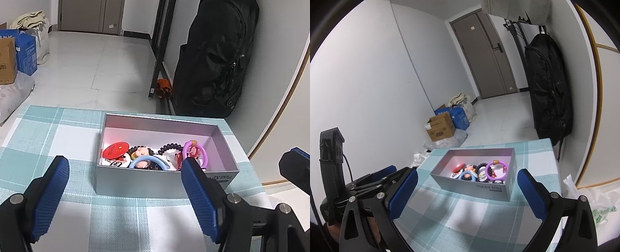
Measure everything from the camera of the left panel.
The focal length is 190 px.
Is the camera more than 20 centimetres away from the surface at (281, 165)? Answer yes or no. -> no
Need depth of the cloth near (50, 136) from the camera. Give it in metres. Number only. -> 0.285
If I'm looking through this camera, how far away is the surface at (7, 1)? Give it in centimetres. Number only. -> 87.8
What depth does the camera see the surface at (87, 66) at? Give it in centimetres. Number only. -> 144.1
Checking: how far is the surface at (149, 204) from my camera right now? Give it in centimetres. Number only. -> 24.4
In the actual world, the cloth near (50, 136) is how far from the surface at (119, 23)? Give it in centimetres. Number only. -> 235.9
